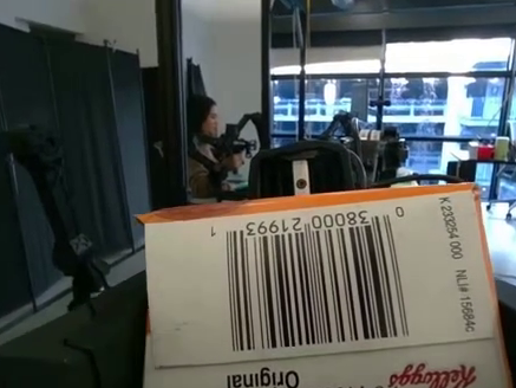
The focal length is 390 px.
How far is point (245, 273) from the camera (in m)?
0.072
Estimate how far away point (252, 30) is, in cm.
303.9
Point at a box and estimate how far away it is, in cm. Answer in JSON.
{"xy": [322, 303], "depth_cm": 7.0}
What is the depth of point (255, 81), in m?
3.094
